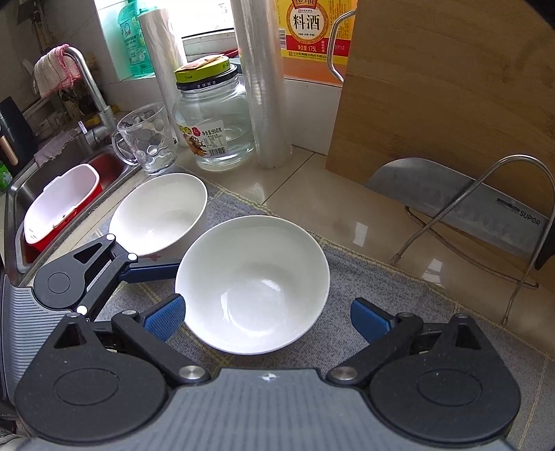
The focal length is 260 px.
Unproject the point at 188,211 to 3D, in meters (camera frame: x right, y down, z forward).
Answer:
(-0.089, -0.030, 0.278)

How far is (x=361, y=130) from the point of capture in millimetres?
200

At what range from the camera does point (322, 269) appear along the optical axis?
18.1cm

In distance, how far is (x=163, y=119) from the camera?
321 millimetres

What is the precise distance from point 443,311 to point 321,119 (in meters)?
0.266

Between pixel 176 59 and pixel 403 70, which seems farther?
pixel 176 59

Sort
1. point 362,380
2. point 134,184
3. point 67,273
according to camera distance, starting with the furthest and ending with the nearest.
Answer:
1. point 134,184
2. point 67,273
3. point 362,380

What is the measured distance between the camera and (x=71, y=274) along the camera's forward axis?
0.138 metres

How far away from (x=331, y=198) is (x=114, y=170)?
40.5cm

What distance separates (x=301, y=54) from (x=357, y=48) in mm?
115

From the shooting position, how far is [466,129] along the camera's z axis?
142 mm

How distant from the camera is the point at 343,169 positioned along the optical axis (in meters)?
0.228

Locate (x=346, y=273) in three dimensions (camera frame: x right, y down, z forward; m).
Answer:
(0.071, 0.033, 0.228)

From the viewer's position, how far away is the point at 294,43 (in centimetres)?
25.0

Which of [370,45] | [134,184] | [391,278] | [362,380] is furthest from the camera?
[134,184]

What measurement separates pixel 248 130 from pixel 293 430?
34.0 cm

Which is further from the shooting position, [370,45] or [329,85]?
[329,85]

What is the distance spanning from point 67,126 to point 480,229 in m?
1.200

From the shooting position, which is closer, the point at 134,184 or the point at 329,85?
the point at 329,85

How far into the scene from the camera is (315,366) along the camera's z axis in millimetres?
181

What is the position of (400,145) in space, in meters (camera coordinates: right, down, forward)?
(0.108, -0.076, 0.183)

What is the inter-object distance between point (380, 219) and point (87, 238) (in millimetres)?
385

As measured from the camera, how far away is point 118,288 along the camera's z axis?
0.247 metres
